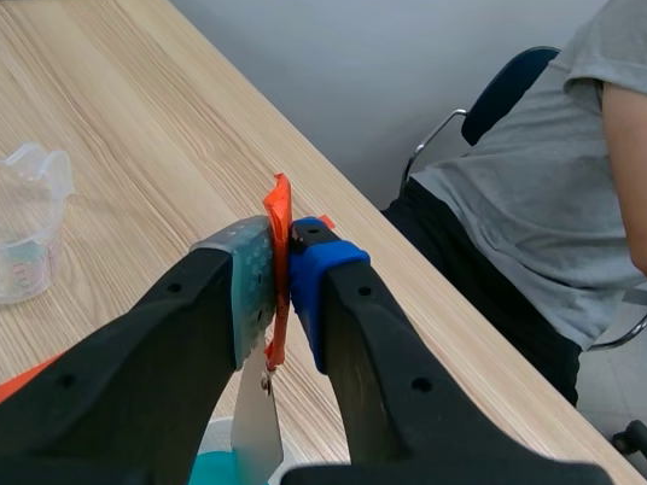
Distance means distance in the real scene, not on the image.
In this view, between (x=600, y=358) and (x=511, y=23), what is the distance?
1122 mm

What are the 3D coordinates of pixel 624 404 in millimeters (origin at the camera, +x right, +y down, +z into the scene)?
(894, 483, 1393)

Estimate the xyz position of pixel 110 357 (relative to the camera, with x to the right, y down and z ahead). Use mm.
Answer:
(-31, 17, 68)

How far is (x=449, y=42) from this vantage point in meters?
0.868

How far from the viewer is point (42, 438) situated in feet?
0.181

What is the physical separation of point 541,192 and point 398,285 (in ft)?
1.056

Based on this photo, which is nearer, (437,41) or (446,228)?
(446,228)

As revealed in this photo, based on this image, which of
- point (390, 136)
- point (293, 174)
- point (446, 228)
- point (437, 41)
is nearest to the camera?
point (293, 174)

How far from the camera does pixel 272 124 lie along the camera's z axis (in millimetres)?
599

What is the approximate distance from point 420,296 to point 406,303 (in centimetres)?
2.1

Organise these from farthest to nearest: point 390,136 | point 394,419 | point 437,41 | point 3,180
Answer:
point 390,136
point 437,41
point 3,180
point 394,419

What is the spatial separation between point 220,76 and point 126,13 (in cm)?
17.1

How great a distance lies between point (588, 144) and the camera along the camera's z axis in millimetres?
639

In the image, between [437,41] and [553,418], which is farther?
[437,41]

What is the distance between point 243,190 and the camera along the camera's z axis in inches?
20.64

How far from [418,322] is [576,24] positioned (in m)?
0.691

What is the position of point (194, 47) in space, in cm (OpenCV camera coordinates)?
(-17.9, -27.2, 64.8)

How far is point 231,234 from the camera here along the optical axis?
11.1cm

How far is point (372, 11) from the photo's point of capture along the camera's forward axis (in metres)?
0.829

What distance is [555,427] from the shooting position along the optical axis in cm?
46.0

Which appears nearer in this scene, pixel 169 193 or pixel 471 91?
pixel 169 193

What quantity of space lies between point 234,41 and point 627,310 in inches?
52.50

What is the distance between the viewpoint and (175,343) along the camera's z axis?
81 mm
